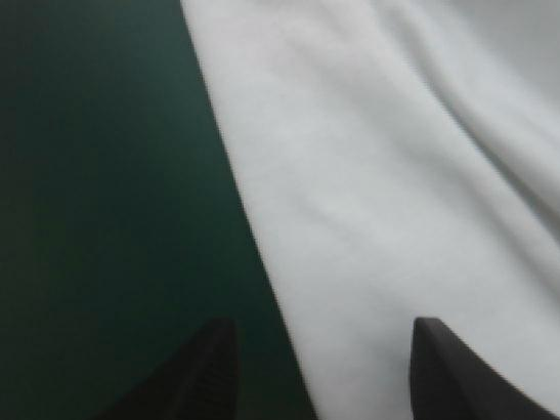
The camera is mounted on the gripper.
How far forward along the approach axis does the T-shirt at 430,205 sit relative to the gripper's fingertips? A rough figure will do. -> 3 cm.
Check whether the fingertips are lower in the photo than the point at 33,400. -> No.
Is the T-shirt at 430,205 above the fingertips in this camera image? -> Yes.
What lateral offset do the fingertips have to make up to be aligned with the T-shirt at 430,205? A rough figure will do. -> 3 cm right.
